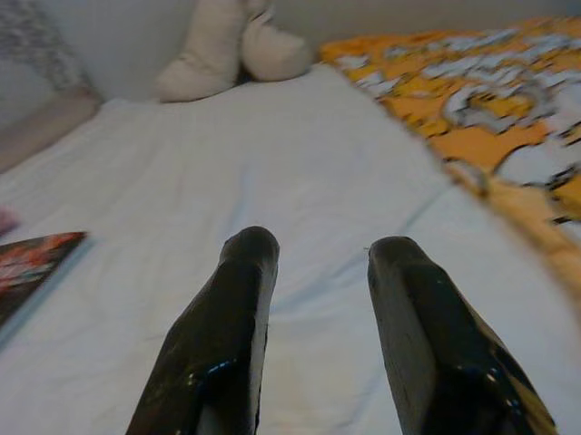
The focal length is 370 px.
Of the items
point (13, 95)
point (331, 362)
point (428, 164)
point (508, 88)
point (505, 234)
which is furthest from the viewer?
point (13, 95)

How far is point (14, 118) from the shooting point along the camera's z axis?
0.857 meters

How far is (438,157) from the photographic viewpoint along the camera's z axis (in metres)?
0.495

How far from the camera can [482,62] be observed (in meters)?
0.817

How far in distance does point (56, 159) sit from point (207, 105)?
0.359 m

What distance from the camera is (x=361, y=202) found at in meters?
0.444

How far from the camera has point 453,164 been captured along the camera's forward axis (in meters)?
0.461

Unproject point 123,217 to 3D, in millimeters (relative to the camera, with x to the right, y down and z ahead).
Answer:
(-237, 1, 501)

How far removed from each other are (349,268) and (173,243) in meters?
0.212

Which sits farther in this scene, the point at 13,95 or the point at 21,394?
the point at 13,95

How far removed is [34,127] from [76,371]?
825 mm

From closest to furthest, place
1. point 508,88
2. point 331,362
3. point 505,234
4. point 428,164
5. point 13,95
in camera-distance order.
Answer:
point 331,362 < point 505,234 < point 428,164 < point 508,88 < point 13,95

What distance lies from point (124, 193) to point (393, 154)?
0.416 meters

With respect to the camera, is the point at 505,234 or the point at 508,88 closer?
the point at 505,234

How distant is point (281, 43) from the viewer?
100.6 cm

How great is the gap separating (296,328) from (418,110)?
0.485 metres

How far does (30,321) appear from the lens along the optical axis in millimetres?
347

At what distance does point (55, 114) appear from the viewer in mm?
957

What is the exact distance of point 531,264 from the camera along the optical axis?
0.314 m

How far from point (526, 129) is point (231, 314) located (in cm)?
55.4

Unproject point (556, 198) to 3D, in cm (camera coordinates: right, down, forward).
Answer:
(25.4, -1.8, 35.8)

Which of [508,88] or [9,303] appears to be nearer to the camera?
[9,303]

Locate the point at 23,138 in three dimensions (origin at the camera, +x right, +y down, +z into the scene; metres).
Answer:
(-0.641, -0.187, 0.853)
